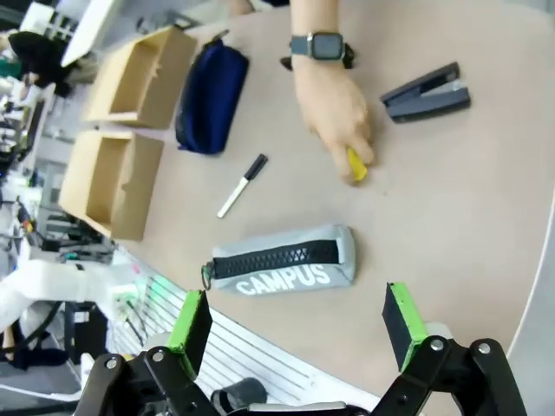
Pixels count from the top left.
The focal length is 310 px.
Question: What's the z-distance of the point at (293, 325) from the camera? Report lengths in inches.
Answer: 18.0

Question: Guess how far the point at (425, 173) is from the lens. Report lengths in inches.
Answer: 14.8

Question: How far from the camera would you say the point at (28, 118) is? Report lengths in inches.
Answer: 75.9

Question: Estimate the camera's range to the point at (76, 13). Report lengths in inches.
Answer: 136.7

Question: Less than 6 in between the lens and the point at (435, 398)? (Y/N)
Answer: N

